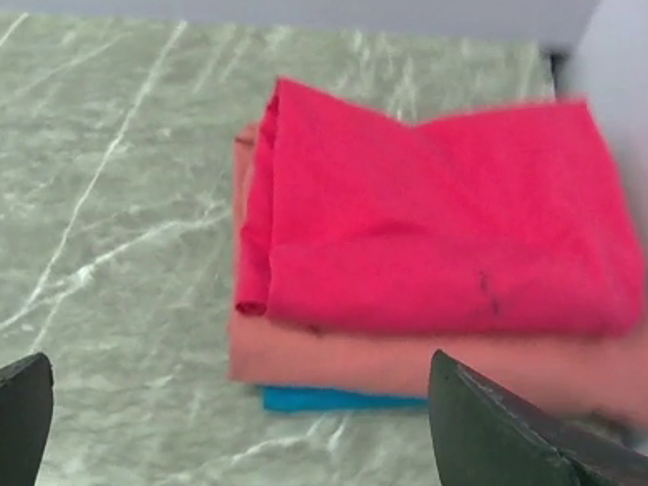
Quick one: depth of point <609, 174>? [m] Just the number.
0.447
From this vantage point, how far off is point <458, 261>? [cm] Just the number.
39.5
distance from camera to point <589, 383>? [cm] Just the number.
42.0
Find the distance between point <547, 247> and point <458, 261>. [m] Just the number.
0.063
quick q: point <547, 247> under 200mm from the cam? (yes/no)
no
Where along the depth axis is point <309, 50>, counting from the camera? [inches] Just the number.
23.6
